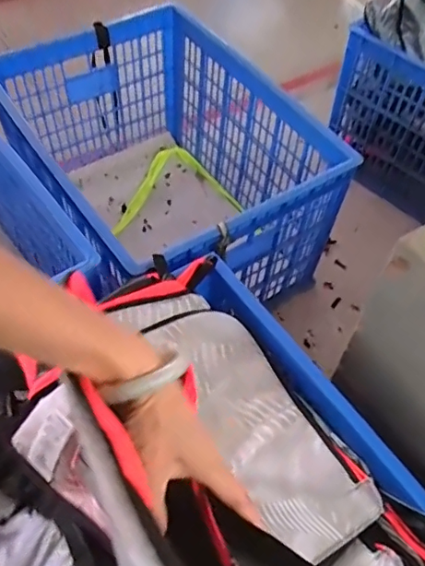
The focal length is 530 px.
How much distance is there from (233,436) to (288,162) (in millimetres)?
832

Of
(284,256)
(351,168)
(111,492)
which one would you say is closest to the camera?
(111,492)

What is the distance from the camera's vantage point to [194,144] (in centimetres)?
180.4

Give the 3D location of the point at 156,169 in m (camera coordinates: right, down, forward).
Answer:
(-0.188, -0.379, 1.792)

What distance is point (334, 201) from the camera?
1313mm

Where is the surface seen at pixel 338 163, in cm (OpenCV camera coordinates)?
(28.9, -27.3, 122.6)

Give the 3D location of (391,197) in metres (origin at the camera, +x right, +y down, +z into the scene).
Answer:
(0.615, -0.292, 1.838)

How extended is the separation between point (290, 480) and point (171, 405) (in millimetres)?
563

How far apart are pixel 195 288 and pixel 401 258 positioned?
1.298 feet

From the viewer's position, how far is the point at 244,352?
0.975m

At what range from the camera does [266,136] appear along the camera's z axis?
1.485 meters

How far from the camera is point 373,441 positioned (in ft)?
2.996

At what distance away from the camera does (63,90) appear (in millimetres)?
1519

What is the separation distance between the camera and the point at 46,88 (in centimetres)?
148.6

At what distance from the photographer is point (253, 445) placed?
85.4 cm

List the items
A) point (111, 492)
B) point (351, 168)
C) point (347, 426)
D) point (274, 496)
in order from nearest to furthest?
point (111, 492) < point (274, 496) < point (347, 426) < point (351, 168)

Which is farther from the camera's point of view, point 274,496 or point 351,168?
point 351,168

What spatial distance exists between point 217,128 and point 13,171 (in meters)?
0.668

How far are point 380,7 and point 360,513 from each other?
1291 millimetres

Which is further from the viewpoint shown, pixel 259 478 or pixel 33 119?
pixel 33 119

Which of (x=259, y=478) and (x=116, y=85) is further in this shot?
(x=116, y=85)

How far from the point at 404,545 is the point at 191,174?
131.5cm

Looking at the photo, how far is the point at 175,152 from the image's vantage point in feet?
6.053
